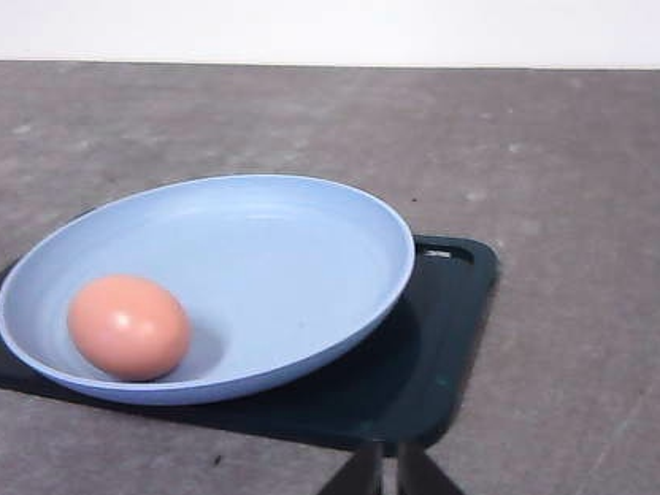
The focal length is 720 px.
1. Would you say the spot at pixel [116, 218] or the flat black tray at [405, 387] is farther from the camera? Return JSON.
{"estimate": "spot at pixel [116, 218]"}
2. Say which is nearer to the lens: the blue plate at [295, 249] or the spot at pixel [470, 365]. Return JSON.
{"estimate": "spot at pixel [470, 365]"}
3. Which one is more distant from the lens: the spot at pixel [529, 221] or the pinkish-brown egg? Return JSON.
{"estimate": "spot at pixel [529, 221]"}
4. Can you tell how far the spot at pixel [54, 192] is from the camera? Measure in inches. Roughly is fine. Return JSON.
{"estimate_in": 21}
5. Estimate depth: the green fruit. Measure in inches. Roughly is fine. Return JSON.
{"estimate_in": null}
